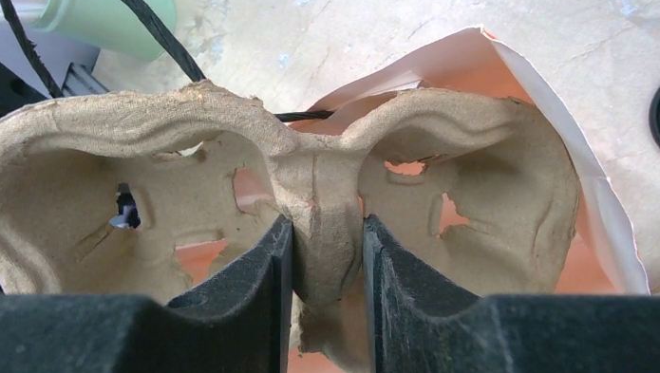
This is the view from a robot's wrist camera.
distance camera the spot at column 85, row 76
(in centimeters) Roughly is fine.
67 centimeters

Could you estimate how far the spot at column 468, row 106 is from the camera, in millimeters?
127 millimeters

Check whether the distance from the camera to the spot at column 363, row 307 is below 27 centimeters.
yes

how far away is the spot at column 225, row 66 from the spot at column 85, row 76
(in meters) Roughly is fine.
0.31 meters

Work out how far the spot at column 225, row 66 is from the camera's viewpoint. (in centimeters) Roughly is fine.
52 centimeters

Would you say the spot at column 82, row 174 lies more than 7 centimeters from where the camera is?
yes

